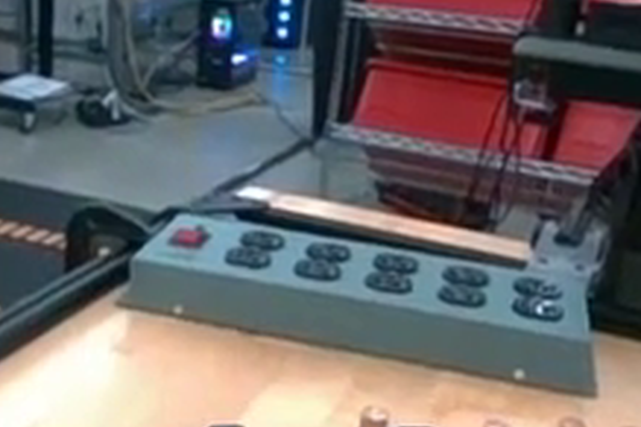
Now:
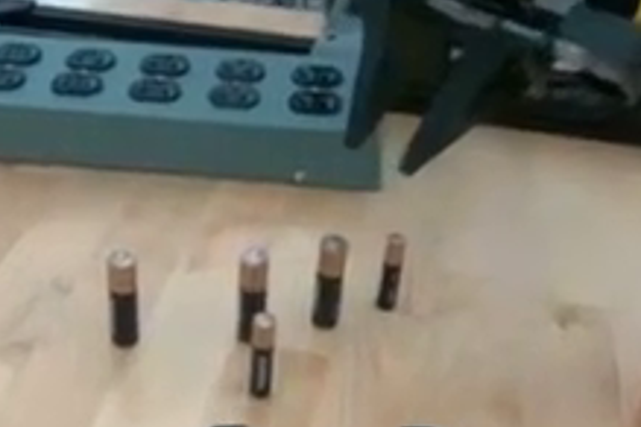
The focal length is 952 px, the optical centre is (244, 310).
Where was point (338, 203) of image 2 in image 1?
[555, 403]
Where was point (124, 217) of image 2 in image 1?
[355, 390]
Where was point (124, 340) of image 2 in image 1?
out of view
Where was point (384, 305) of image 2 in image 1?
out of view
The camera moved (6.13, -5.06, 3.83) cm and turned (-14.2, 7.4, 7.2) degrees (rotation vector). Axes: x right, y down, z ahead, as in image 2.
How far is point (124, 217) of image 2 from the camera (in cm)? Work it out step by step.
Same point in image 1: (355, 390)
Lens distortion: small
Corrected for the turn = (355, 390) rotated by (14.2, -7.4, -7.2) degrees = (226, 146)
Disparity in x = 226 - 124 = 102 px
Pixels from centre = 226 - 244 = -18 px
Depth = (focal length * move right - pixels from centre * move ahead) / disparity = (952 * 6.13 - (-18) * 3.83) / 102 = (5835.76 - (-68.94)) / 102 = 5904.7 / 102 = 57.9 cm
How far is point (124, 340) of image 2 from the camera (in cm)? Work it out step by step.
Same point in image 1: out of view, so can't triangulate
Depth by eye ≈ 47.9 cm
